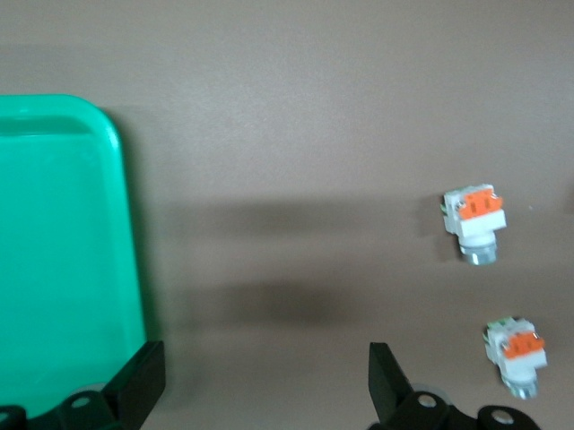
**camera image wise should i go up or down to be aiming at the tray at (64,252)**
Up

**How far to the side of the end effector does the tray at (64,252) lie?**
Left: 172 mm

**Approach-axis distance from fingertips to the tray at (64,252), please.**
116 mm

